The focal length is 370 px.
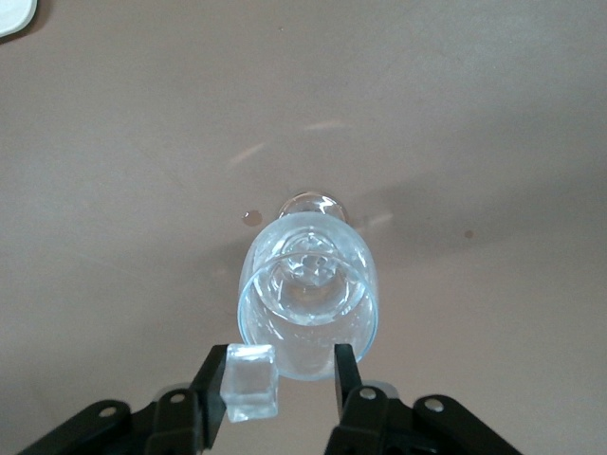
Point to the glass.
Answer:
(307, 294)

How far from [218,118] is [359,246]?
0.21 meters

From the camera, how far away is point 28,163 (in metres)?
0.35

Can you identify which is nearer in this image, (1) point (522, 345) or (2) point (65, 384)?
(1) point (522, 345)

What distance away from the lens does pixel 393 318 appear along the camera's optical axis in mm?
371

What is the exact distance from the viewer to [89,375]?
1.303 ft

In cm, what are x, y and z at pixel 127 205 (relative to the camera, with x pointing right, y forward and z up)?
(-17.3, 35.5, 2.3)

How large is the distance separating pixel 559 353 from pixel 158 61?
483 mm

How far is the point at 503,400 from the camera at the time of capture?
38.7 cm

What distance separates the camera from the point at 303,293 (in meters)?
0.19

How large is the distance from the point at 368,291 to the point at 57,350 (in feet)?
1.25

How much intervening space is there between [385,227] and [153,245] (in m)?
0.23

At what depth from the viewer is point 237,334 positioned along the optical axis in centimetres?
38.1

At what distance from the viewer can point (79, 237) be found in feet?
1.19

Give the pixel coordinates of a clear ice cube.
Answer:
[251, 381]

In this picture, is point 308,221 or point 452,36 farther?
point 452,36

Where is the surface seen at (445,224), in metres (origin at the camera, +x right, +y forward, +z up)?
(0.133, 0.349, 0.005)

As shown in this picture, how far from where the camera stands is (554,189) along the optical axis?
33.8cm

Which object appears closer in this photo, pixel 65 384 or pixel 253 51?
pixel 253 51
